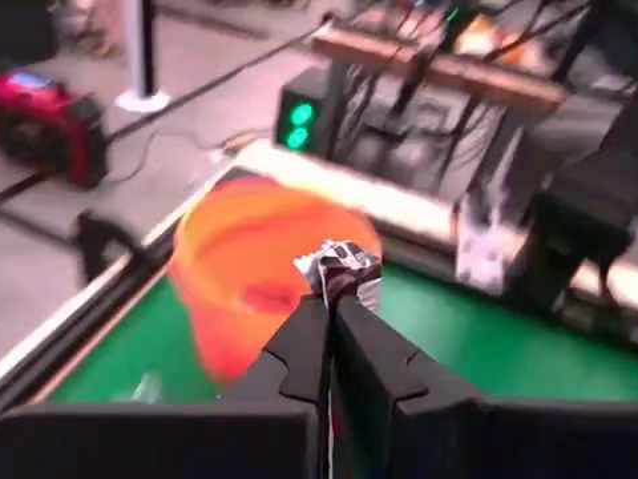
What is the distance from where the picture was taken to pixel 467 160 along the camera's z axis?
8.518 ft

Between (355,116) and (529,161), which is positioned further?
(355,116)

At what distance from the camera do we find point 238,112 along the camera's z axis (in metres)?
2.814

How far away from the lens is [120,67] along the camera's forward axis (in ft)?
9.946

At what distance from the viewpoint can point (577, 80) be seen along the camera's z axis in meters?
1.446

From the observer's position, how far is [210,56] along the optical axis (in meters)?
3.574

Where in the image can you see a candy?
(339, 266)

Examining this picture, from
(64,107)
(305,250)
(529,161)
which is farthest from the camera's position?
(529,161)

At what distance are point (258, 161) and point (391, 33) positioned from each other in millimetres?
1111

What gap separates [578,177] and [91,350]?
1.462 ft

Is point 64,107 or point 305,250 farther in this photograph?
point 64,107

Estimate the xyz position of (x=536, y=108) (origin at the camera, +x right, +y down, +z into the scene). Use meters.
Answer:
(0.627, -0.379, 1.283)

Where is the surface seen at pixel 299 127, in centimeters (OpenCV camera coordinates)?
(-9.2, -51.3, 197.2)

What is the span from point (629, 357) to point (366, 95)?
2.161 metres

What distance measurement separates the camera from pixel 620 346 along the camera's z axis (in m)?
0.456

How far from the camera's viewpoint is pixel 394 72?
1.359m

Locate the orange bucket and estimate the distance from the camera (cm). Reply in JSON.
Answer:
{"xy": [250, 260], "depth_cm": 37.3}

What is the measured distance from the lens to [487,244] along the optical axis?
20.74 inches

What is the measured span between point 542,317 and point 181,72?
3266 mm
